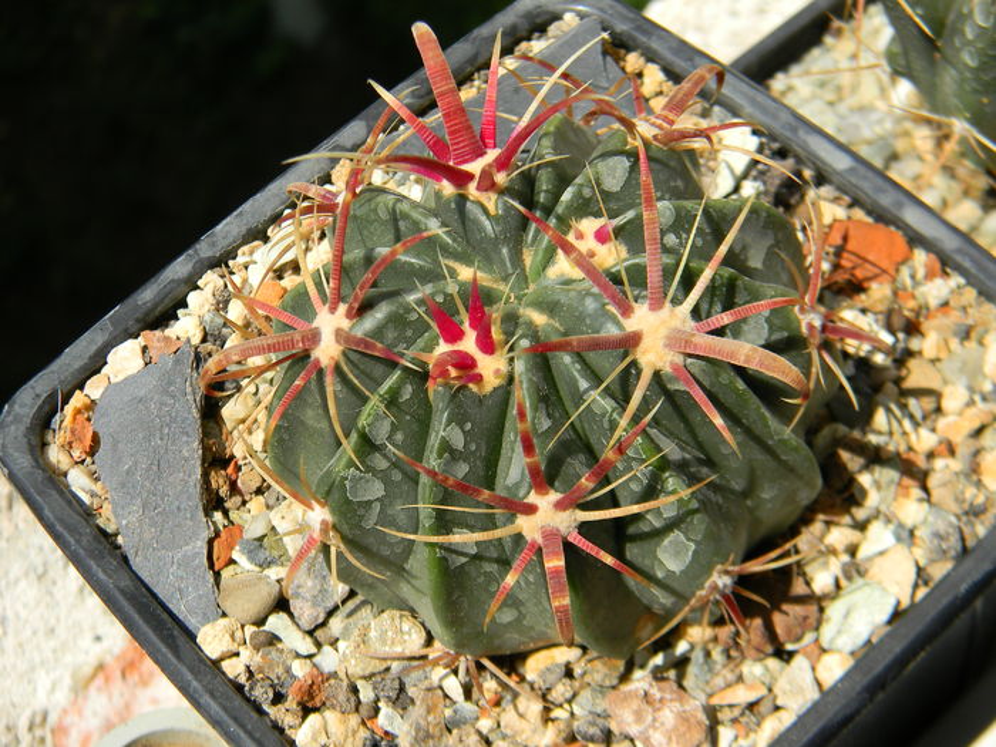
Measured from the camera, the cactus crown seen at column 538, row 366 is 0.212 metres away.
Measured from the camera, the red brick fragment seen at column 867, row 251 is 0.277 metres away.
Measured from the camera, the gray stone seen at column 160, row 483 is 0.254 metres away.
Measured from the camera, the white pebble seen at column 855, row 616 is 0.246 metres away.
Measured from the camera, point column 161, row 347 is 0.264 metres away.
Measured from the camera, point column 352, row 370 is 0.219 metres away.
